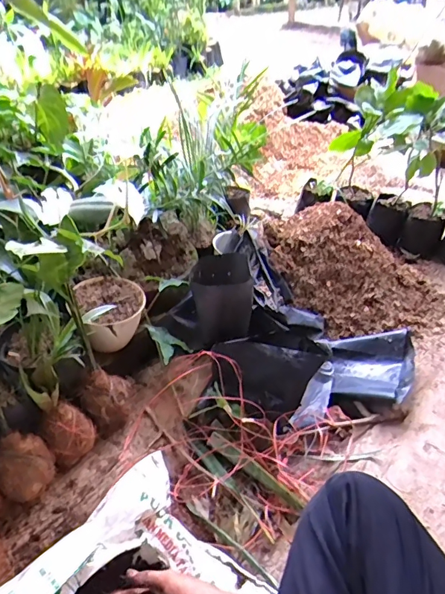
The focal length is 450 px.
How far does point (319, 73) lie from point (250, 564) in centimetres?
222.0

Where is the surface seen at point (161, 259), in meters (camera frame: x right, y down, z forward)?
(-0.136, -0.084, 1.005)

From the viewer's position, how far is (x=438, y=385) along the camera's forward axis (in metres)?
0.951

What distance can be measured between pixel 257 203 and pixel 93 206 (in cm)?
96.7

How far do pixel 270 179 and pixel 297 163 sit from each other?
0.182 metres

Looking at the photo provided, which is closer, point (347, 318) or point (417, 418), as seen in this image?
point (417, 418)

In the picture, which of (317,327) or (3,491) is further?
(317,327)

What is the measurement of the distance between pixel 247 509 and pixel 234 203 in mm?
874

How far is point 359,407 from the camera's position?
0.907m

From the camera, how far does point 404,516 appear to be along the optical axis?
515 millimetres

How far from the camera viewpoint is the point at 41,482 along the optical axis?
708 millimetres

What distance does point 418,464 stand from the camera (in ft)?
2.606

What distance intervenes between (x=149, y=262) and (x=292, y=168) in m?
1.144

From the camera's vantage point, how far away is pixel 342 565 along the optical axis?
48.7 centimetres

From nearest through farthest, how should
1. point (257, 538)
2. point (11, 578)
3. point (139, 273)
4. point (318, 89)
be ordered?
point (11, 578) < point (257, 538) < point (139, 273) < point (318, 89)

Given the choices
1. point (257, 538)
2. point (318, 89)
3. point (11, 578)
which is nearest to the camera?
point (11, 578)

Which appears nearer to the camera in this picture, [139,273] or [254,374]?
[254,374]

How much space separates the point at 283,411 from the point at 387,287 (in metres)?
0.437

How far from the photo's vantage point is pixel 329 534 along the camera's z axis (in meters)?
0.516

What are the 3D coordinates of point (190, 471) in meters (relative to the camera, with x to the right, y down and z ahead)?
(-0.059, 0.320, 0.826)

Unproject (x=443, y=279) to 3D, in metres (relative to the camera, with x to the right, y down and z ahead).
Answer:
(0.620, -0.050, 1.259)

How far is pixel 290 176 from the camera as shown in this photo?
1873mm

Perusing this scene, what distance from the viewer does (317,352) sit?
2.792 feet
